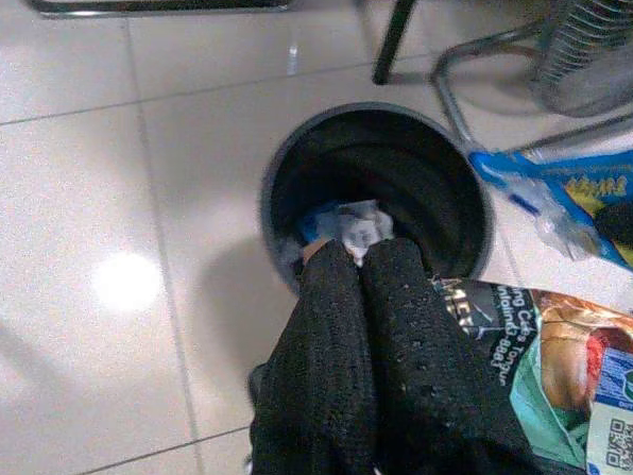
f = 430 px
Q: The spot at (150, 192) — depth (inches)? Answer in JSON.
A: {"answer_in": 28.0}
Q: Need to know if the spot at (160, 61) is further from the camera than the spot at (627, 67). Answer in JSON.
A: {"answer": true}
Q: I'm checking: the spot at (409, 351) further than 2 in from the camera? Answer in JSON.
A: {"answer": true}
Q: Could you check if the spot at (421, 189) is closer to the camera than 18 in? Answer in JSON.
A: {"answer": false}
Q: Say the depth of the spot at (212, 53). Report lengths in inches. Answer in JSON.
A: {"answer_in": 30.9}
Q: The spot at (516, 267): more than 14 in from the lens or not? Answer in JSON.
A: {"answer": true}
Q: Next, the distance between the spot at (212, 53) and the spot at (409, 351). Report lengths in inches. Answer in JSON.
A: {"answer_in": 32.6}
